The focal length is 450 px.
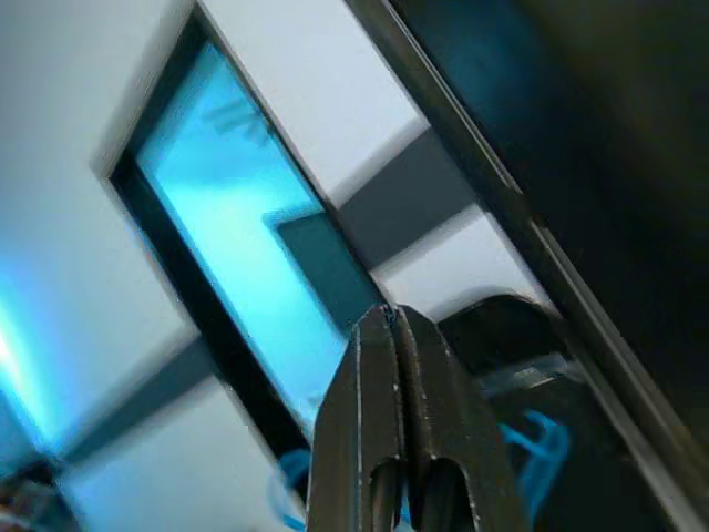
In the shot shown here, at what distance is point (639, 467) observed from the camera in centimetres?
82.9

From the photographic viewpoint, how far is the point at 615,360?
0.90m

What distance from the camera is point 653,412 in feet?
2.97
